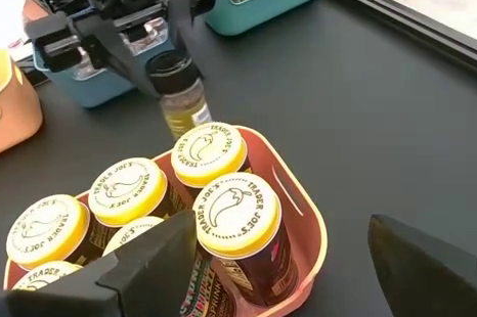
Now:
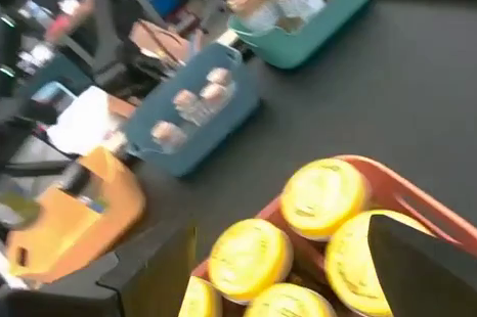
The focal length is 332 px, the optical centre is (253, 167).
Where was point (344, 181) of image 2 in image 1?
[228, 144]
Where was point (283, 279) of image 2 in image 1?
[151, 211]
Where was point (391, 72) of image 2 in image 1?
[310, 69]
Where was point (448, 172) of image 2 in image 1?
[323, 165]
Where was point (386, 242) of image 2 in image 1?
on the gripper
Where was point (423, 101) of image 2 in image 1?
[325, 102]
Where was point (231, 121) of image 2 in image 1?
hidden
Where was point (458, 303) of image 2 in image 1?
on the gripper
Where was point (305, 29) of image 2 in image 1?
[249, 3]
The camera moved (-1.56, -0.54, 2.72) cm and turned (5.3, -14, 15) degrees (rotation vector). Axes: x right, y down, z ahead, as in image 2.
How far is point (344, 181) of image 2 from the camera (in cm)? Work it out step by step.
In image 1: (228, 144)
Lens distortion: small
Without the rotation = (228, 144) rotated by (-5.3, 14, -15) degrees = (308, 171)
Shift in x = 308 - 344 = -36 px
Pixels from centre = 308 - 253 = 55 px
Depth = (focal length · move right - pixels from centre · move ahead) / shift = (332 · (-1.56) - 55 · 2.72) / (-36) = (-517.92 - 149.6) / (-36) = -667.52 / (-36) = 18.5 cm
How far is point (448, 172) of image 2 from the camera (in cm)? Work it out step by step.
In image 1: (323, 165)
Lens distortion: small
Without the rotation = (323, 165) rotated by (-5.3, 14, -15) degrees = (414, 166)
Shift in x = 414 - 448 = -34 px
Pixels from centre = 414 - 253 = 161 px
Depth = (focal length · move right - pixels from centre · move ahead) / shift = (332 · (-1.56) - 161 · 2.72) / (-34) = (-517.92 - 437.92) / (-34) = -955.84 / (-34) = 28.1 cm
